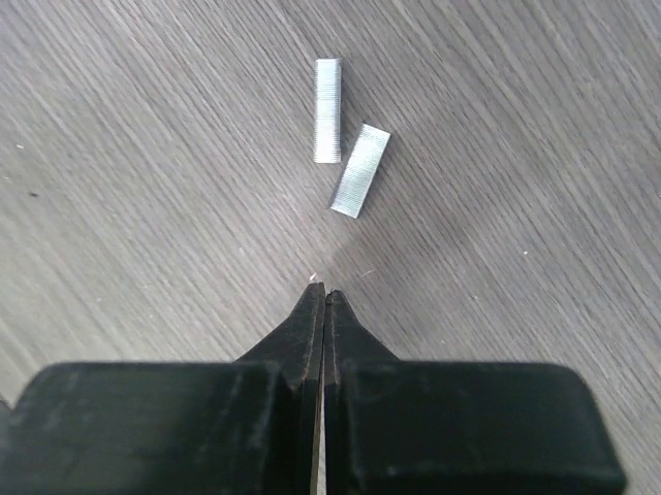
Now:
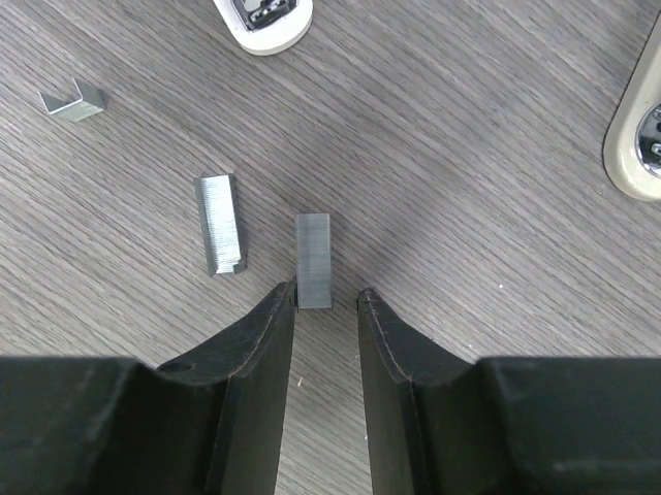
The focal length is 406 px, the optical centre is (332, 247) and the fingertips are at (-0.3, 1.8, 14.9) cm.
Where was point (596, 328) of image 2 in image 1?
[602, 323]
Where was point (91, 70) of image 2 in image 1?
out of view
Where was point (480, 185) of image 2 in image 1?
[542, 150]
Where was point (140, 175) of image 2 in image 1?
[232, 44]
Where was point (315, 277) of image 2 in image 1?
[357, 187]
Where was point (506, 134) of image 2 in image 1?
[587, 107]
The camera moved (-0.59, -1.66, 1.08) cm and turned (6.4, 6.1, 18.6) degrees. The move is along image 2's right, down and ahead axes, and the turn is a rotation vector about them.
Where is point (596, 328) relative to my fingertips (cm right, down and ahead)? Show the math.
Match in image 1: (602, 323)
Lens distortion: small
Corrected for the turn = (602, 323) rotated by (-6.4, -6.1, -18.6) degrees = (564, 284)
Shift in y = 284 − 328 = -44 px
Pixels from centre = 284 − 247 = 37 px
Depth = (focal length × move down − pixels from centre × move ahead) ÷ shift = (406 × (-1.66) − 37 × 1.08) ÷ (-44) = (-673.96 − 39.96) ÷ (-44) = -713.92 ÷ (-44) = 16.2 cm
Right of the camera ≈ 10.7 cm
Down from the camera ≈ 3.3 cm
From the fingertips = (right, down, depth) − fingertips = (10.7, 3.3, 16.2) − (-0.3, 1.8, 14.9) = (11.0, 1.5, 1.3) cm
Between the fingers? no
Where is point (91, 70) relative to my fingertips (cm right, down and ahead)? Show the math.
Match in image 1: out of view, so can't triangulate
Estimated depth ≈ 14.2 cm
Right of the camera = (x − centre x) × depth ÷ focal length = (91 − 332) × 14.2 ÷ 406 = -8.4 cm
Down from the camera = (y − centre y) × depth ÷ focal length = (70 − 247) × 14.2 ÷ 406 = -6.2 cm
From the fingertips = (right, down, depth) − fingertips = (-8.4, -6.2, 14.2) − (-0.3, 1.8, 14.9) = (-8.1, -8.0, -0.7) cm
Between the fingers? no
